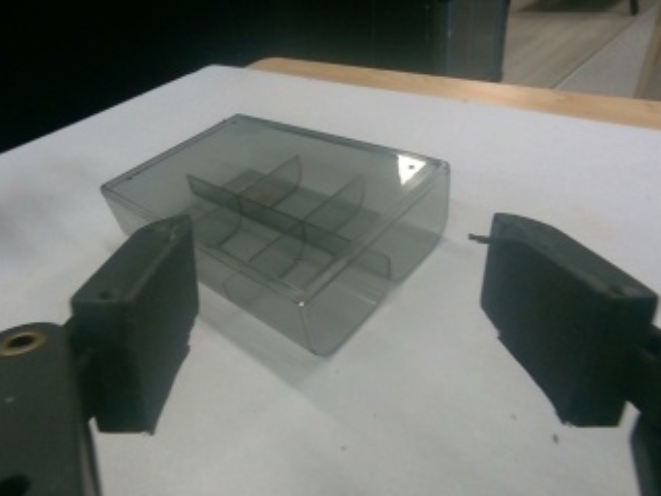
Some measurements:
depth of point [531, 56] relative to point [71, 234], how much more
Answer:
82.3 in.
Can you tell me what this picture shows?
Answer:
A transparent grey plastic box with divided compartments sits on a white surface, with two dark gripper fingers in the foreground on either side.
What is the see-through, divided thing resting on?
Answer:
A white surface
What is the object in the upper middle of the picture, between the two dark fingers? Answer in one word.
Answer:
Box
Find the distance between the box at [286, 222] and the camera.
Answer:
10.7 in.
